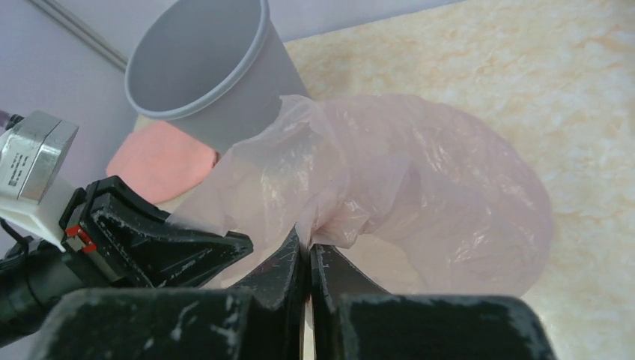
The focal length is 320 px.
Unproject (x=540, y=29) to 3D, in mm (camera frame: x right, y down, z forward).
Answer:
(390, -267, 560)

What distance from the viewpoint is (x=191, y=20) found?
1.765 ft

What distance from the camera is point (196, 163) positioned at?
0.71 metres

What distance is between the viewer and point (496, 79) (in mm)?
556

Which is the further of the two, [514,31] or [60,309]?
[514,31]

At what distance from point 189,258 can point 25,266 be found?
0.10m

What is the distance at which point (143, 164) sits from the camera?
772 millimetres

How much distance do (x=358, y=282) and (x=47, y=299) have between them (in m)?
0.23

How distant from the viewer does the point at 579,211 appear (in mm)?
440

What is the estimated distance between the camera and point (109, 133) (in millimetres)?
876

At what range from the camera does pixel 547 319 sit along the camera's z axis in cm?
41.0

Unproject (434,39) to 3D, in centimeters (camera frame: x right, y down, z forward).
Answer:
(23.0, -28.1, 63.4)

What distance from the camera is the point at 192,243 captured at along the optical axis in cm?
24.4

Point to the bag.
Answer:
(419, 195)

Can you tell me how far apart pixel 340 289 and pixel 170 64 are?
586 millimetres

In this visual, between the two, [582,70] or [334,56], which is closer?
[582,70]

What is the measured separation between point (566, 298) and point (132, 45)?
107.1 centimetres

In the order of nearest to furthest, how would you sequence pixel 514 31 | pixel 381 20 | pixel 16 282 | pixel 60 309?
pixel 60 309, pixel 16 282, pixel 514 31, pixel 381 20
